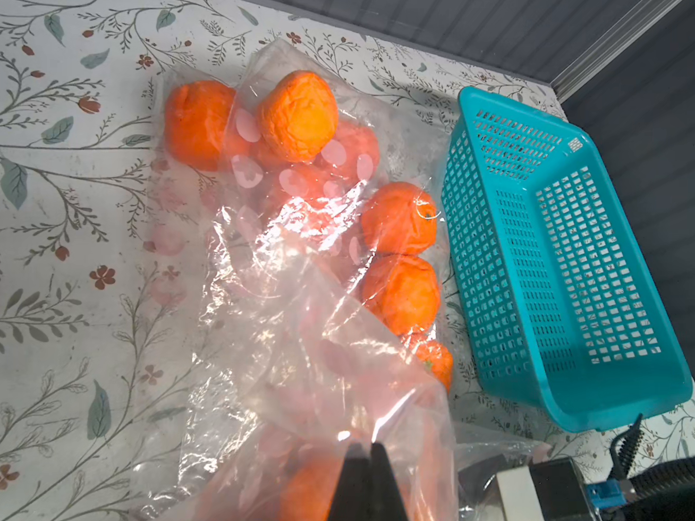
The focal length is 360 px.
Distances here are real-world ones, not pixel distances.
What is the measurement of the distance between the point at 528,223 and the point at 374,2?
0.40 metres

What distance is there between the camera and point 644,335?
430 mm

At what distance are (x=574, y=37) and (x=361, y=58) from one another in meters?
0.51

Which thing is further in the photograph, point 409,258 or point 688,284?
point 688,284

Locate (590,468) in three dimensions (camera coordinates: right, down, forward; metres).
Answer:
(0.293, 0.234, 0.418)

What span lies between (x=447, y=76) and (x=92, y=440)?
2.059 ft

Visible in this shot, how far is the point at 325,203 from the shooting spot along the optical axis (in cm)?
30.0

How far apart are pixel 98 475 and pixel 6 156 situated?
0.23m

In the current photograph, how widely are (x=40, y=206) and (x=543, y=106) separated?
807mm

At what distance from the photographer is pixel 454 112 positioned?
1.840 feet

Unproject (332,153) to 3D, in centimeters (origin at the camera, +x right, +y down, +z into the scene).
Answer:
(-1.2, -8.7, 31.2)

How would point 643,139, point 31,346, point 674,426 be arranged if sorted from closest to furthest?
point 31,346
point 674,426
point 643,139

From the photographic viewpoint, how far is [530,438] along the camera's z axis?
39.6 centimetres

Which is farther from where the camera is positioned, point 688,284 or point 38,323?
point 688,284

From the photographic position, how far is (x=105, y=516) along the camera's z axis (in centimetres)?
23.4

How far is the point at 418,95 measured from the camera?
1.763 feet

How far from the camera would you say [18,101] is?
0.30 metres

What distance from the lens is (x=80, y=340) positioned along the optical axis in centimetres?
26.1

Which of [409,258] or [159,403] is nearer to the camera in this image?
[159,403]

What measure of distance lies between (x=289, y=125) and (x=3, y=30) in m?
0.27

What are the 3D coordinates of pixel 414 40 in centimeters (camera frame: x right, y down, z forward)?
(11.9, -36.2, 62.0)

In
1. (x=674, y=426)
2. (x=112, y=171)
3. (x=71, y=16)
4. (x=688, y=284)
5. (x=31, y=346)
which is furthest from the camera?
(x=688, y=284)

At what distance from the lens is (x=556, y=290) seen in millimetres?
514
